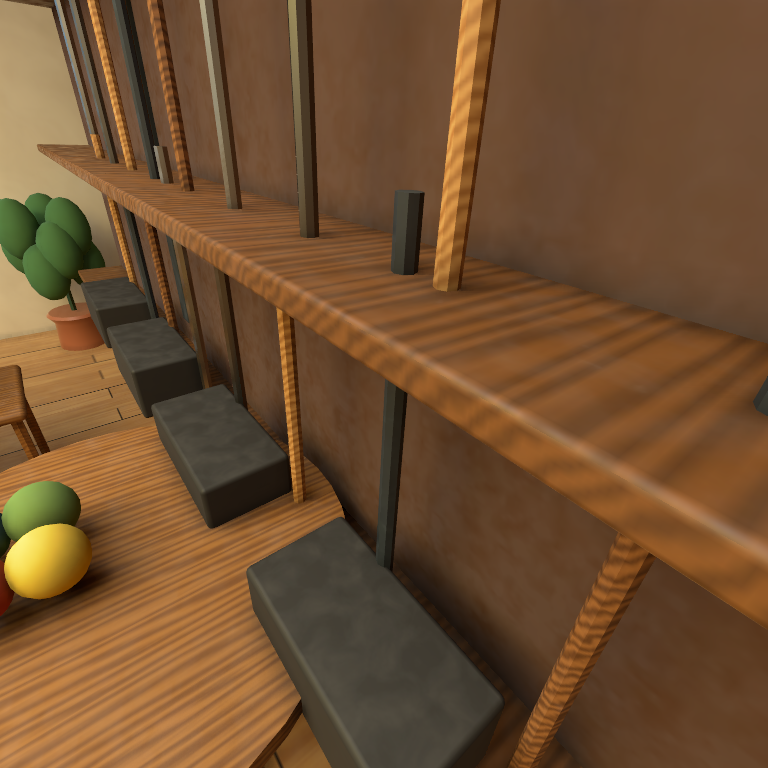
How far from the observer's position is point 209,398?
1.033 m

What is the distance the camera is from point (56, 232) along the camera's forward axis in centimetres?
246.5

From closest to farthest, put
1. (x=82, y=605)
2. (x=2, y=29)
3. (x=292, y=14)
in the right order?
1. (x=292, y=14)
2. (x=82, y=605)
3. (x=2, y=29)

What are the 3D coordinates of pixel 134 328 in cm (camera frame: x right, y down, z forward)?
(-80.7, -17.9, 136.4)

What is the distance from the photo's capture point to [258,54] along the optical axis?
0.726 metres

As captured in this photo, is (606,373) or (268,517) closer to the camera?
(606,373)

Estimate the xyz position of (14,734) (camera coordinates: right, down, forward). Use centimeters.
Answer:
(-46.9, 44.4, 53.5)

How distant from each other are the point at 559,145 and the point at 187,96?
1022mm

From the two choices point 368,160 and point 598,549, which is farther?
point 368,160

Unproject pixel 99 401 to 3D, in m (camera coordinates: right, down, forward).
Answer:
(-1.592, 0.098, 2.361)

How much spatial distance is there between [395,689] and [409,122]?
0.685 metres

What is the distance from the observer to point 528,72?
38.5cm

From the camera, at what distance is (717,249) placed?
316 mm

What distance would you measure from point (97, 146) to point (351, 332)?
5.741 ft

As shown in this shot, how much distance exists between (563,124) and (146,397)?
3.894ft

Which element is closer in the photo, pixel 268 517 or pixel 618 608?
pixel 618 608

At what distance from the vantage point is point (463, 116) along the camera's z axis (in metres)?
0.314

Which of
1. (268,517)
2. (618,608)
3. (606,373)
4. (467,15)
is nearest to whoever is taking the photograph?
(606,373)

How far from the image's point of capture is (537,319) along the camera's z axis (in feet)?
1.085

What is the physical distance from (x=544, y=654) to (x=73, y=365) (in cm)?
308.6

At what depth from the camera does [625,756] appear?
535mm

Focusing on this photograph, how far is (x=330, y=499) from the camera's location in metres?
0.900

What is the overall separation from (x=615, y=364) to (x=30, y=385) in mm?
3126
